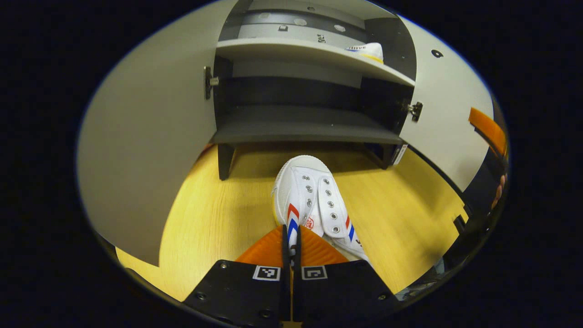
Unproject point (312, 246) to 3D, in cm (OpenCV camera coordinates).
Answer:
(1.7, 7.2, 9.9)

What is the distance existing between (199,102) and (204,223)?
8.16 inches

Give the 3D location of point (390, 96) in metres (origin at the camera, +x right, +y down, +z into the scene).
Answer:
(0.297, -0.235, 0.310)

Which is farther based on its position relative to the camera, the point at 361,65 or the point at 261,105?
the point at 261,105

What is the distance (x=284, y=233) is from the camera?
0.118 metres

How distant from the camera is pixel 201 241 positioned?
0.551 feet

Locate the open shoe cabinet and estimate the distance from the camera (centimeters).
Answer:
(300, 132), 23.0 centimeters

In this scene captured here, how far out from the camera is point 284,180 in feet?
0.583

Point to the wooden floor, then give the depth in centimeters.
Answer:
[218,214], 21.6 centimeters

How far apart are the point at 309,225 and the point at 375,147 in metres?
0.371

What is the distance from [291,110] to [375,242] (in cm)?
37.3

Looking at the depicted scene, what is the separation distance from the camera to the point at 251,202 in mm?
246

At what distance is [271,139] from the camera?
220mm

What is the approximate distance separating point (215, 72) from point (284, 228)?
0.259 meters

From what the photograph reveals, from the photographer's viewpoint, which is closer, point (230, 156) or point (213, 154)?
point (230, 156)

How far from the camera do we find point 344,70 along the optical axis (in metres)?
0.331

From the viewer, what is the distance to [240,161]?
0.333 meters

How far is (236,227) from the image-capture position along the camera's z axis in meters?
0.202

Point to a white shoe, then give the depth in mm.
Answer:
(309, 200), 166 mm

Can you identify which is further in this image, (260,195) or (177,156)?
(260,195)
